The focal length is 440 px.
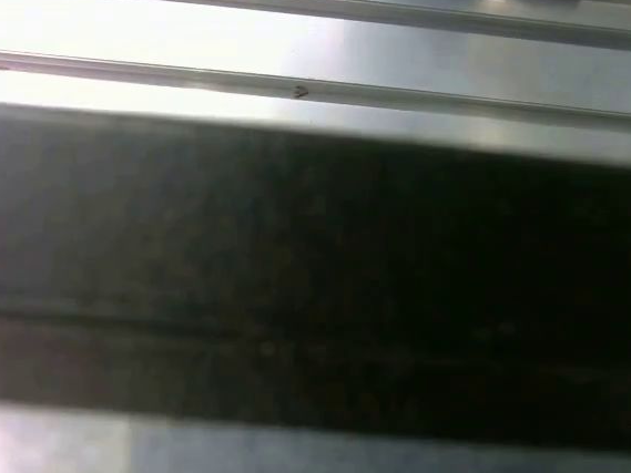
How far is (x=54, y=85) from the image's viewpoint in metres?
0.195

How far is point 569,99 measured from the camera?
0.198 meters

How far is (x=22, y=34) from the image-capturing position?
0.644 ft

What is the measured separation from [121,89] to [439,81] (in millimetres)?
143

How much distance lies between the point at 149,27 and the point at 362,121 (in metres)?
0.105

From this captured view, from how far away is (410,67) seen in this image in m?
0.199

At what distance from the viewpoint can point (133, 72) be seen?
0.197 metres

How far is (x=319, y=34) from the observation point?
199 millimetres

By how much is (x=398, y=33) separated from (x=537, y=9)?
2.62 inches

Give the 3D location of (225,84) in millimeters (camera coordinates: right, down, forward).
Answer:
(-40, -69, 199)

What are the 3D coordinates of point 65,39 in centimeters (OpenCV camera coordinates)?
(-11.1, -8.8, 19.6)

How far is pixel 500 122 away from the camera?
0.656 feet

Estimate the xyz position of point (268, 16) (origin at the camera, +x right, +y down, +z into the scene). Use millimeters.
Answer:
(-21, -100, 200)

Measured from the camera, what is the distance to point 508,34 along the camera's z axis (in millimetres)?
201

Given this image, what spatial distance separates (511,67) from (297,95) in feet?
0.326

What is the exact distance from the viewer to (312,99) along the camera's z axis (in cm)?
20.0

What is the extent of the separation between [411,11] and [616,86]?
10.1 centimetres
